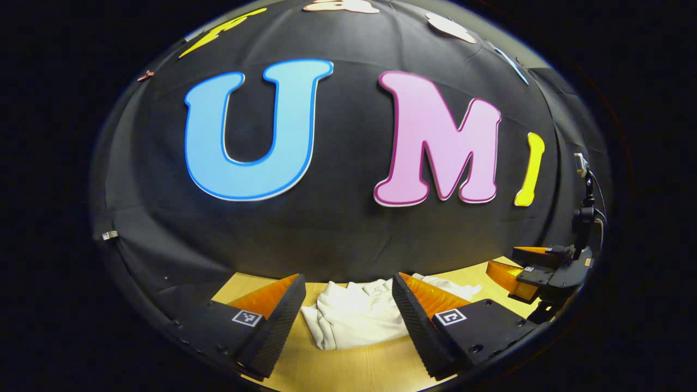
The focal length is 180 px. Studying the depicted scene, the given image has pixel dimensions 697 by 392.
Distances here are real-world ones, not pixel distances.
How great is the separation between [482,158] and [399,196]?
9.40 inches

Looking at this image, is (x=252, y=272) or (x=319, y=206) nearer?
(x=319, y=206)

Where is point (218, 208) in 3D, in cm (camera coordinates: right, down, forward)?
(-28.5, 2.9, 30.5)

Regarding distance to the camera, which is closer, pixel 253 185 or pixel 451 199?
pixel 253 185

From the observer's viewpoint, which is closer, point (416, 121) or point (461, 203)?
point (416, 121)

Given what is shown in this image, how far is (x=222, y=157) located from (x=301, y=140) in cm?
16.2

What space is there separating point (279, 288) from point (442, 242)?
0.414 metres

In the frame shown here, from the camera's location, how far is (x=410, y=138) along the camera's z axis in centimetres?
28.5

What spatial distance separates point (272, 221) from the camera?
32.9cm

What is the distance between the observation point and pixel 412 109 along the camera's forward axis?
0.270 m

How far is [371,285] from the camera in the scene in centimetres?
44.8

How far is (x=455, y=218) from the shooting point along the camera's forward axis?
36.1cm

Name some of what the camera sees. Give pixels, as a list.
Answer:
- wooden table (349, 370)

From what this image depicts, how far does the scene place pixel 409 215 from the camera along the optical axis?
0.344 metres

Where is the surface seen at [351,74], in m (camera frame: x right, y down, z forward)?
(0.005, -0.255, 0.247)

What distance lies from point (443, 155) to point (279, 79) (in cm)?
35.7

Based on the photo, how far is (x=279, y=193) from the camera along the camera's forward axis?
0.966 ft

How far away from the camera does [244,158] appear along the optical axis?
0.884ft
